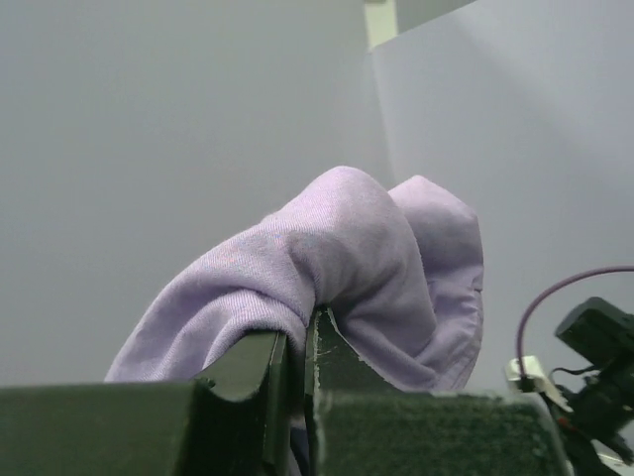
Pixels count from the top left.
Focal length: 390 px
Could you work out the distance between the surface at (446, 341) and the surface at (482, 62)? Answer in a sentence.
The direct distance between the surface at (446, 341) and the surface at (482, 62) works out to 81.8 cm.

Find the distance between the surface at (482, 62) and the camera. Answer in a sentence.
The surface at (482, 62) has a depth from the camera of 80.1 cm.

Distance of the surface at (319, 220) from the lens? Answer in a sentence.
Along the camera's viewing axis, the surface at (319, 220) is 11.8 cm out.

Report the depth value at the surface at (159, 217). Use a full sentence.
The camera's distance to the surface at (159, 217) comes out to 62.0 cm.

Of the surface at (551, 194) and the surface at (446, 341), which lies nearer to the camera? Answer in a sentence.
In the comparison between the surface at (551, 194) and the surface at (446, 341), the closer to the camera is the surface at (446, 341).

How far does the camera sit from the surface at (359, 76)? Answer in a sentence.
The distance between the lens and the surface at (359, 76) is 95.1 cm.

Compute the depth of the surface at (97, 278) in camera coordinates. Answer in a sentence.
The distance between the lens and the surface at (97, 278) is 55.5 cm.

